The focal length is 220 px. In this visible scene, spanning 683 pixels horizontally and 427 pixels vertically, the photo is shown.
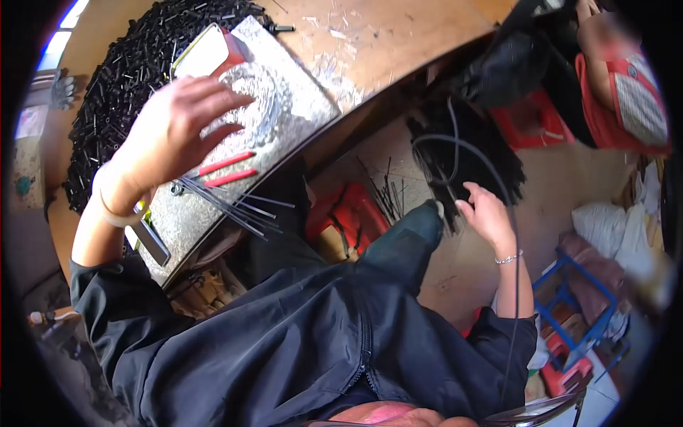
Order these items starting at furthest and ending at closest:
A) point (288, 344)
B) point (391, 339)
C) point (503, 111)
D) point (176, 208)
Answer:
point (503, 111), point (176, 208), point (391, 339), point (288, 344)

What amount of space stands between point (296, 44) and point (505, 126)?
1005 mm

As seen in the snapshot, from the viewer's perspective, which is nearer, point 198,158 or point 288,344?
point 198,158

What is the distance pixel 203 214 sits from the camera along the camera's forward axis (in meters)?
0.332

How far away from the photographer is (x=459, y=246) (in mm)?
1119

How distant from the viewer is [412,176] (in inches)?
40.71

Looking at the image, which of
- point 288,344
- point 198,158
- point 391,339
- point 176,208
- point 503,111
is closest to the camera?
point 198,158

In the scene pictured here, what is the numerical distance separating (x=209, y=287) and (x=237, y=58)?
4.674ft

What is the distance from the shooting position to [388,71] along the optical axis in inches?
10.44

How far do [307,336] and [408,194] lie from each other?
0.963 m

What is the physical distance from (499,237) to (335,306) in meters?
0.283

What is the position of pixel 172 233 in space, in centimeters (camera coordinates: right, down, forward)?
(-37.3, 5.6, 36.0)

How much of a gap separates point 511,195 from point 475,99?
3.389 ft

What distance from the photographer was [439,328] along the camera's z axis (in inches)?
9.76

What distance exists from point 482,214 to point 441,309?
3.981ft

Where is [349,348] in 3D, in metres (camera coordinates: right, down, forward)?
(0.004, 0.143, 0.190)

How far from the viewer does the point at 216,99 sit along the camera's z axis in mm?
128

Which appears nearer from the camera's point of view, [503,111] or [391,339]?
[391,339]

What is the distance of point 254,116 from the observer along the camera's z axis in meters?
0.271

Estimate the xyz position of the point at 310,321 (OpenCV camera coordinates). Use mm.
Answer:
(-37, 120, 207)

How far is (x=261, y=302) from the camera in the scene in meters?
0.230

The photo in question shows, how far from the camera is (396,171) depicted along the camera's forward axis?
1.040m

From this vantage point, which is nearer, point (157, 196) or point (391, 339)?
point (391, 339)
